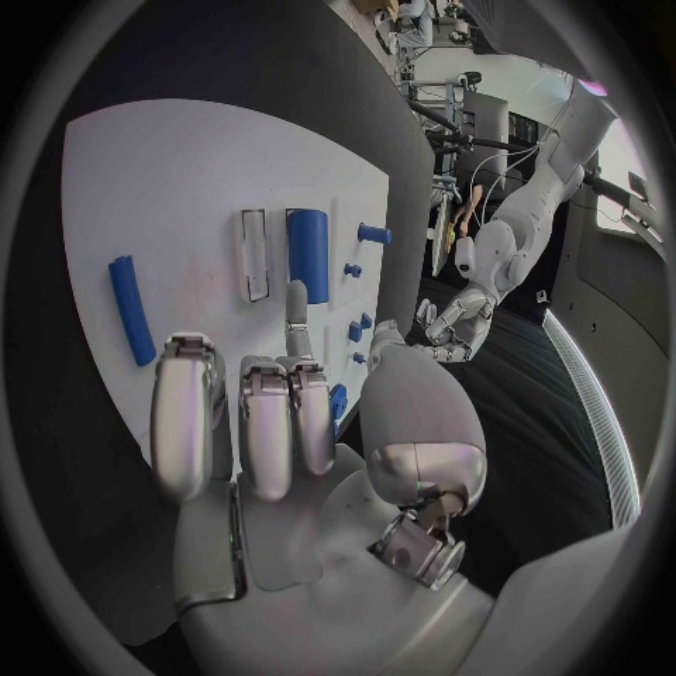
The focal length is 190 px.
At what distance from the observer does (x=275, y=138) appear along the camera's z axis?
0.116m

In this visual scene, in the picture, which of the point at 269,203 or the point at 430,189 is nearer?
the point at 269,203

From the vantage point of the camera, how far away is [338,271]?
22.4cm

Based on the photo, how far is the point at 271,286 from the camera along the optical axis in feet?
0.477

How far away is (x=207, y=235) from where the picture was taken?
0.341 ft

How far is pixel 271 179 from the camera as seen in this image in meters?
0.127

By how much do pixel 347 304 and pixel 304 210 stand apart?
15.1cm

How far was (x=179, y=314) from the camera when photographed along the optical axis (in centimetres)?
10.1

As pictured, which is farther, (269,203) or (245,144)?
(269,203)

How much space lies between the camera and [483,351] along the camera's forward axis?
108.7 centimetres

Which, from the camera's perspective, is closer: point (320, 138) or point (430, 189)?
point (320, 138)

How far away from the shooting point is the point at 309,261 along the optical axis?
14.1cm

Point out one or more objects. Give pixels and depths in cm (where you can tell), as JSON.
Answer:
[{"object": "blue rod", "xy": [131, 306]}, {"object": "block", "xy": [309, 252], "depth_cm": 13.9}]

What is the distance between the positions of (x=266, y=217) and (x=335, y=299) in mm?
128

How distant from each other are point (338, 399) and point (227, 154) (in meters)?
0.294

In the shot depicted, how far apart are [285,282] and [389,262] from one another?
286mm

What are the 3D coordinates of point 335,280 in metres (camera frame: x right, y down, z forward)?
(0.003, -0.055, 0.225)

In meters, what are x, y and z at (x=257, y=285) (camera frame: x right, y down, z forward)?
(-0.059, -0.032, 0.135)
